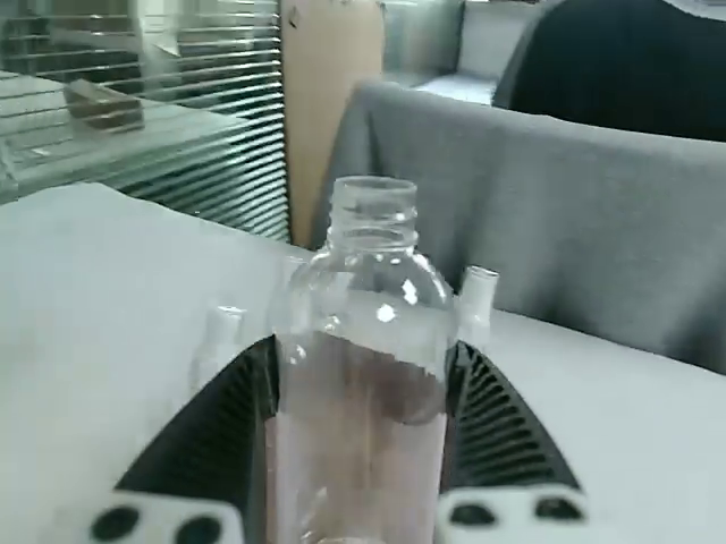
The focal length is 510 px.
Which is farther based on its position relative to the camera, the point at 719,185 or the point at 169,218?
the point at 169,218

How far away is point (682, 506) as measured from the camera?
332mm

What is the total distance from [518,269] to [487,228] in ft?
0.16

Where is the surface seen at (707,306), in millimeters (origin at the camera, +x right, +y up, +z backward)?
(281, -33, -415)

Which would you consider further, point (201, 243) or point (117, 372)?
point (201, 243)

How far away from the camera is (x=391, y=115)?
519 mm

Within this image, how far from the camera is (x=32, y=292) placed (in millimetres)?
519

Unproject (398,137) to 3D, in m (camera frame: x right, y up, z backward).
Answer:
(0.043, 0.129, -0.520)

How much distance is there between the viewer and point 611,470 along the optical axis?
357 millimetres

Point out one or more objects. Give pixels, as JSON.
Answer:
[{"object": "upright clear bottle", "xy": [363, 341]}]

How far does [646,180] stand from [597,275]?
88 millimetres

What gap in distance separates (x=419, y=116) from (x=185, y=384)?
0.32 meters

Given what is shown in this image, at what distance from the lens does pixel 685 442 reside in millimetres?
381

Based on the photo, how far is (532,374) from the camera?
17.39 inches

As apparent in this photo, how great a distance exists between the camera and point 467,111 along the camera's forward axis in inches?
18.80

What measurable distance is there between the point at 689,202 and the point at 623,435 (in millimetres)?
186

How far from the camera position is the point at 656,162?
0.41 meters
